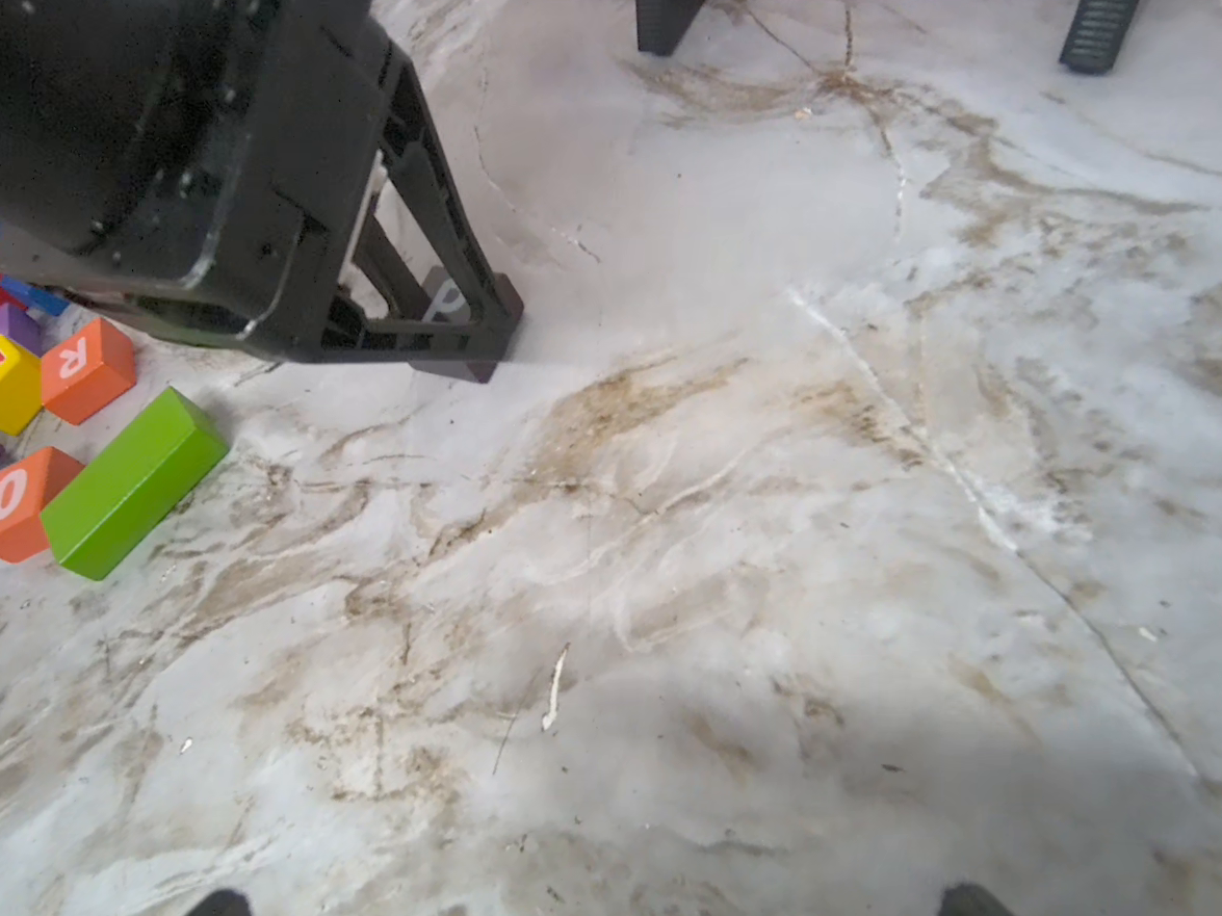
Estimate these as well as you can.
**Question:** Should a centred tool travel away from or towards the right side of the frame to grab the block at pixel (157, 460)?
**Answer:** away from

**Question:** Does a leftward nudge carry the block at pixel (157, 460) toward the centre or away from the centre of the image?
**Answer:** away from the centre

